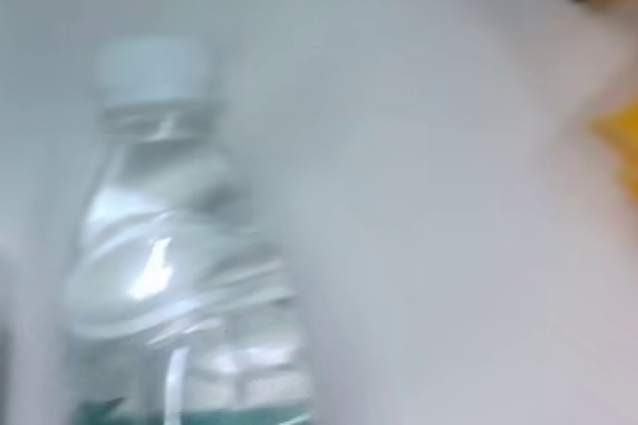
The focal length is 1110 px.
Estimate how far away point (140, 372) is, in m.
0.26
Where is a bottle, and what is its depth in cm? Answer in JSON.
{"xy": [186, 359], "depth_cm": 25.9}
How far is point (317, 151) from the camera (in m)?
0.32
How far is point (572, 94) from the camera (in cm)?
32.0
